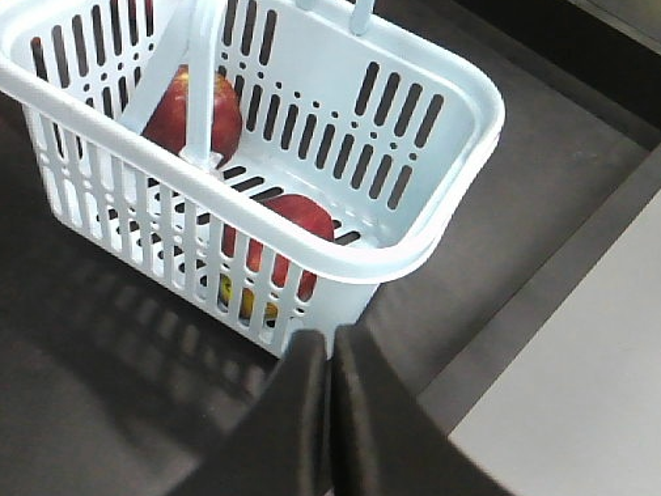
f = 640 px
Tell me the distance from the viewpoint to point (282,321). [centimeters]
37.4 cm

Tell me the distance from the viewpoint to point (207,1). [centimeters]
25.4 cm

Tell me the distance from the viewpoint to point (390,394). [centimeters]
9.3 cm

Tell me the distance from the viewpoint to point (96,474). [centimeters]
36.4 cm

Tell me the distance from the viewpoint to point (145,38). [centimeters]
44.9 cm

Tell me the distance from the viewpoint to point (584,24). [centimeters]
67.6 cm

